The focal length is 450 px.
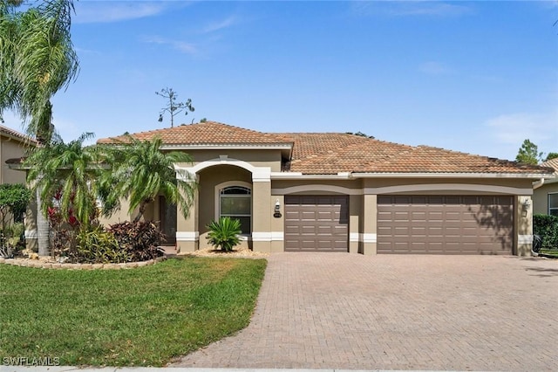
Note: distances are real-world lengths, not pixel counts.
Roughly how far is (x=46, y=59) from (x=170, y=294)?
8476 millimetres

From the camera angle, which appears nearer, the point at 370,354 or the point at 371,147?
the point at 370,354

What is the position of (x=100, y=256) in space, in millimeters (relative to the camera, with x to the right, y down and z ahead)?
(-5268, 2074, 13227)

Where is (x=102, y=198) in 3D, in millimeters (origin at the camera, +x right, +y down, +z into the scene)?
(-5595, 401, 14188)

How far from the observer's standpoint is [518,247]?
1742cm

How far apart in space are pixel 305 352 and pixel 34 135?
468 inches

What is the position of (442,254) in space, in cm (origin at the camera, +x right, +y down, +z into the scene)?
(635, 266, 1739)

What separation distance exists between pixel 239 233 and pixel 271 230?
51.6 inches

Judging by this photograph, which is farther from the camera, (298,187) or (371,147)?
(371,147)

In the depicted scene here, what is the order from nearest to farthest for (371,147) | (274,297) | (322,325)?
1. (322,325)
2. (274,297)
3. (371,147)

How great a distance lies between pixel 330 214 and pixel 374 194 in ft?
6.56

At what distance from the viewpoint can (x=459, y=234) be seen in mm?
17469

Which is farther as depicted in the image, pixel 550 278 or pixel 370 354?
pixel 550 278

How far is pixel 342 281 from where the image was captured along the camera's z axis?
11680mm

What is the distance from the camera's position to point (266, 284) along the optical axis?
36.8 ft

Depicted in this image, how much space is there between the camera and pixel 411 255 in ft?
56.4

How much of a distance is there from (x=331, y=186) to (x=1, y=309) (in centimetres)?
1257

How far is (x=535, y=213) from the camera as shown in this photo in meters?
22.7

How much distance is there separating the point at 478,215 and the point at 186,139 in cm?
1190

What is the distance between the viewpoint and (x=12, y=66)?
1300cm

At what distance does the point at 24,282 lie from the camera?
10.6 meters

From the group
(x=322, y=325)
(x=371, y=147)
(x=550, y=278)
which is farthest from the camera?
(x=371, y=147)

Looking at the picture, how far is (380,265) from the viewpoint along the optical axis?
14.8m
